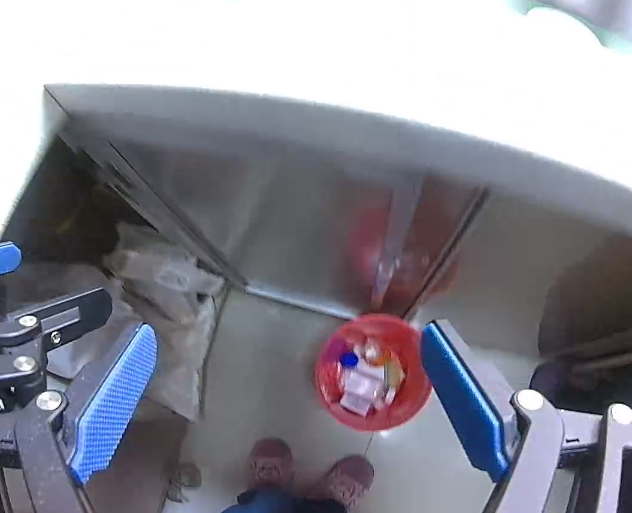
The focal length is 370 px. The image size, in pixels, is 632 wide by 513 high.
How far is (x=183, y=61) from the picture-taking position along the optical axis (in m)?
0.182

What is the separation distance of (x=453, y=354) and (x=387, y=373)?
0.737 m

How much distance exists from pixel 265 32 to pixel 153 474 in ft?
2.932

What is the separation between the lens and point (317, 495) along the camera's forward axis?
2.451ft

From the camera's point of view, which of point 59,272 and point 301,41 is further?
point 59,272

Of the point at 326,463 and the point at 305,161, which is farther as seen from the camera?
the point at 326,463

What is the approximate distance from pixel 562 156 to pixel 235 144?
193mm

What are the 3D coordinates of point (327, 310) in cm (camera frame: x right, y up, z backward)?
(2.8, -13.1, -87.8)

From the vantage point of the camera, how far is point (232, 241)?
0.535 m

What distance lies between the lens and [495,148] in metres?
0.150

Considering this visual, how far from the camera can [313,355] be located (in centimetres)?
87.7

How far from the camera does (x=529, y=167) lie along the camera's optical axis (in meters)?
0.152

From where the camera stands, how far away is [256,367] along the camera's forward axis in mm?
877

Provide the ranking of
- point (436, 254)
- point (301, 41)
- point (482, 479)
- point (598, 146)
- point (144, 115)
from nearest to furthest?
point (598, 146) → point (301, 41) → point (144, 115) → point (436, 254) → point (482, 479)

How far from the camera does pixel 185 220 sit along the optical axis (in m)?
0.504

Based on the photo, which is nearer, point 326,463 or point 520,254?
point 520,254

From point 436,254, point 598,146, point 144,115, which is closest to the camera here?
point 598,146

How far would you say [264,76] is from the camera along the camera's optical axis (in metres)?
0.169

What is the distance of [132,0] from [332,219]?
0.893 feet

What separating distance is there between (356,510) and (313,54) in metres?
0.943

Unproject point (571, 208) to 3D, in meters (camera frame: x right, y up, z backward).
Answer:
(0.143, 0.023, -0.165)

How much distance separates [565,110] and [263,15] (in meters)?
0.185

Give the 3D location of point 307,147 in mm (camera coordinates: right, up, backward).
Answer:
(-5, 63, -203)
